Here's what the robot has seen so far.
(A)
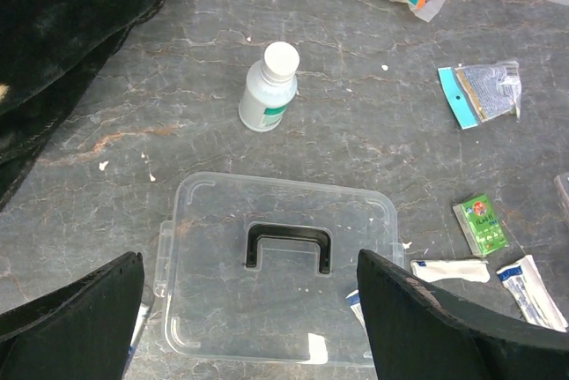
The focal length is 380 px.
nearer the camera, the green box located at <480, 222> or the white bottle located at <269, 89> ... The white bottle.
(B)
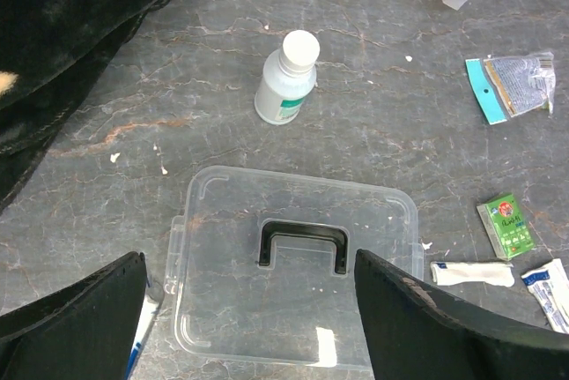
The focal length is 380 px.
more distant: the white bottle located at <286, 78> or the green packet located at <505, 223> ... The green packet.
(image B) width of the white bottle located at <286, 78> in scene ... 46 mm.
